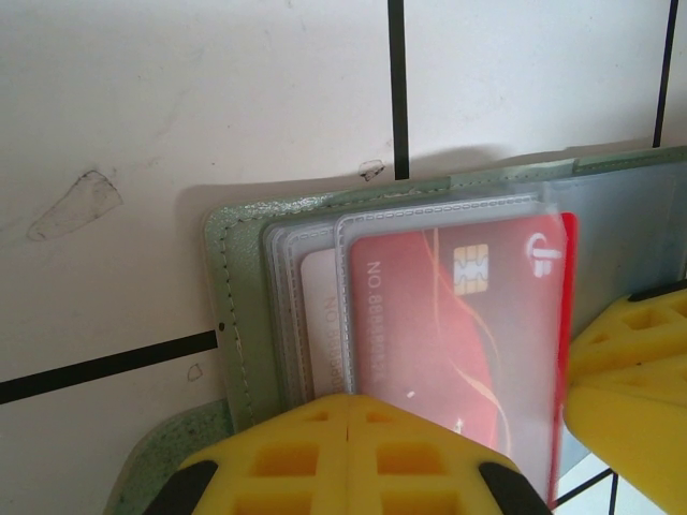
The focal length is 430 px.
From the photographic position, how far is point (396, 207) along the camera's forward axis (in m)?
0.087

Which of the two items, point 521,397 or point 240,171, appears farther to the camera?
point 521,397

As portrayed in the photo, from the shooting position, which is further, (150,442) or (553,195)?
(553,195)

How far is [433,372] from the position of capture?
0.093 meters

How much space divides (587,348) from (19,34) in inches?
5.56

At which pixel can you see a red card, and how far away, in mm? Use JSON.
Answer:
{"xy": [472, 334], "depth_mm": 94}

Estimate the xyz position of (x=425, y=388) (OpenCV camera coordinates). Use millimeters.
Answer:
(18, 28, 93)

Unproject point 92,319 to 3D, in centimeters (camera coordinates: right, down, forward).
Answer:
(-4.4, 1.1, 7.5)

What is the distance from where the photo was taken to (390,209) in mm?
86

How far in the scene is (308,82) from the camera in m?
0.083

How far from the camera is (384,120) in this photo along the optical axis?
92mm

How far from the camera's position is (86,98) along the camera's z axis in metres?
0.068

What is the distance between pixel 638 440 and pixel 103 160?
4.89 inches

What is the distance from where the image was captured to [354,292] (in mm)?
85

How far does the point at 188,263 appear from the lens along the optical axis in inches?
3.15

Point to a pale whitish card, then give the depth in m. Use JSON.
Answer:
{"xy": [319, 322], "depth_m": 0.086}

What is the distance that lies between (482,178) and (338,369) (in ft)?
0.192

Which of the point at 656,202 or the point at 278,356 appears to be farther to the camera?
the point at 656,202

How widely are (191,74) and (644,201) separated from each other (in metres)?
0.138
